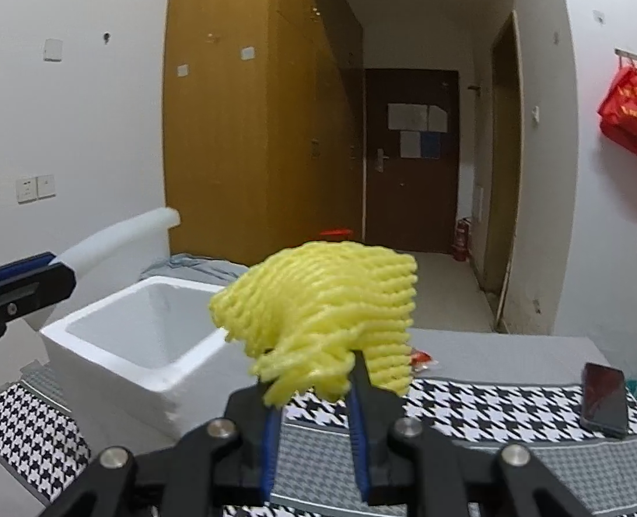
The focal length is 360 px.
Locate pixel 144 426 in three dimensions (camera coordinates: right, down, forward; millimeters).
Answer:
(-126, 122, 217)

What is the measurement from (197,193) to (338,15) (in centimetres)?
198.4

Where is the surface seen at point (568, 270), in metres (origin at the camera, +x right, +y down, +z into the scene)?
(0.981, 0.039, 1.154)

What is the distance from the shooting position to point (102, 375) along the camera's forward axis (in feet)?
0.716

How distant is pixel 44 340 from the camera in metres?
0.251

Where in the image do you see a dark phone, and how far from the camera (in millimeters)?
(604,399), 345 millimeters

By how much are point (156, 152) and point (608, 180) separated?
201.8cm

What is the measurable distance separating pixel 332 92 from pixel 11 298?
2.622m

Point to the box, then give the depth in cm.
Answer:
(149, 338), 38.2 cm

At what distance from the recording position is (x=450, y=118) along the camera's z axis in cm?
346.6

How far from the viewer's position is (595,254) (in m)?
1.099

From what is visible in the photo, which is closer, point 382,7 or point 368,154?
point 382,7

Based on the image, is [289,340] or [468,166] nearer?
[289,340]

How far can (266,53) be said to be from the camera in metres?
1.373

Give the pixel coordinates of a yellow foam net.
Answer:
(324, 315)

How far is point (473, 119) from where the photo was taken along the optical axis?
338.1 cm

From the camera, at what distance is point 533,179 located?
1.595m

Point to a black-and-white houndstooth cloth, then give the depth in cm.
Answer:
(492,417), 37.4 cm

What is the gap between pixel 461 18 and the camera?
9.321 ft

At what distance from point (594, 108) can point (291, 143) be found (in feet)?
4.699

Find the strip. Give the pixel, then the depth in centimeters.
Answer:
(120, 236), 17.2 centimeters

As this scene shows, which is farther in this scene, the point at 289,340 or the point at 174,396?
the point at 174,396
